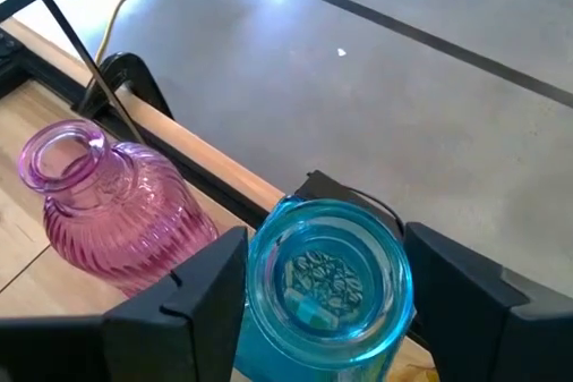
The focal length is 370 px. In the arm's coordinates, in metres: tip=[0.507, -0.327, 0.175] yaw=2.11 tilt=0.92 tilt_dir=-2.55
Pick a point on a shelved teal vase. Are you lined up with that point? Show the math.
Shelved teal vase: pixel (325, 280)
Spot straight below the gripper: (328, 240)
Offset right in the image ≈ -0.001 m
Offset up in the image ≈ -0.012 m
Image right, in the arm's axes = (cos(yaw), sin(yaw)) = (cos(2.11), sin(2.11)) = (-0.513, 0.858)
Image up, in the arm's axes = (-sin(yaw), cos(yaw)) = (-0.858, -0.513)
Move = offset right * image right + offset up * image up = -0.001 * (-0.513, 0.858) + (-0.012) * (-0.858, -0.513) = (0.011, 0.005) m
Goal = tip + move = (0.507, -0.327) + (0.011, 0.005) = (0.518, -0.322) m
Distance to move = sqrt(0.011^2 + 0.005^2) = 0.012 m
Lined up (within 0.02 m)? 0.012 < 0.02, so yes
